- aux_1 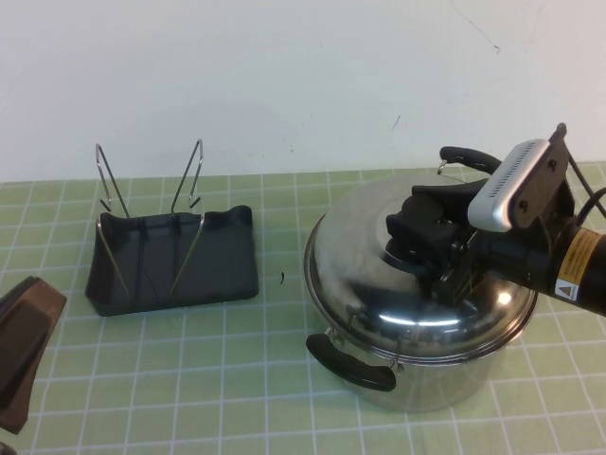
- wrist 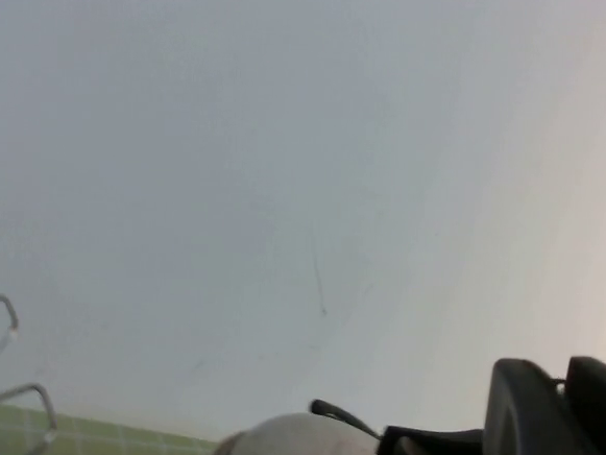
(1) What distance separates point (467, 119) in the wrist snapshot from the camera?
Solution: Roughly 643 millimetres
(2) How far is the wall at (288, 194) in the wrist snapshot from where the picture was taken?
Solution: Roughly 609 millimetres
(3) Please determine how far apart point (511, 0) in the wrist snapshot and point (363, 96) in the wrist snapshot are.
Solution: Roughly 166 millimetres
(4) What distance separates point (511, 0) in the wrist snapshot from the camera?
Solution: Roughly 599 millimetres
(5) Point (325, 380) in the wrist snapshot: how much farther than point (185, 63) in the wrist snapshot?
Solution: Roughly 225 millimetres
